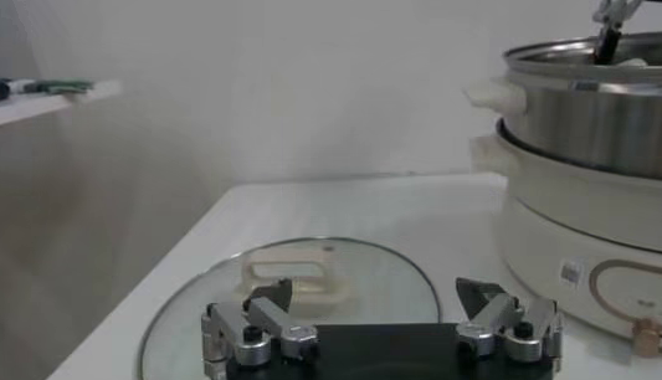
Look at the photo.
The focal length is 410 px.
Depth-wise, the surface at (167, 215) or the surface at (600, 216): which comes first?
surface at (600, 216)
Tell me: the surface at (122, 6) or the surface at (360, 311), which is nearer the camera?
surface at (360, 311)
does the surface at (304, 221) sit further than 30 cm away from the lens
Write 1 for yes and 0 for no.
1
how far between the surface at (304, 221) and the surface at (360, 311)
I need it in cm. Just the number.
22.4
How far from the camera would you say the surface at (97, 248) is in cm? Just the number.
89.3
